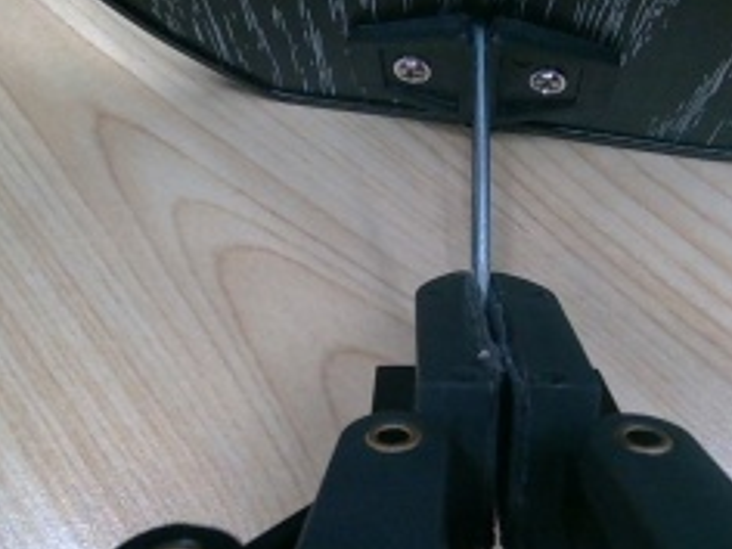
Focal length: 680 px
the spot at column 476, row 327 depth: 8.6 cm.
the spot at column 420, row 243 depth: 12.7 cm.
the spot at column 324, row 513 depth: 6.0 cm.
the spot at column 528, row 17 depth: 9.3 cm.
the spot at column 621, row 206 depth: 13.0 cm.
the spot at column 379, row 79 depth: 12.9 cm.
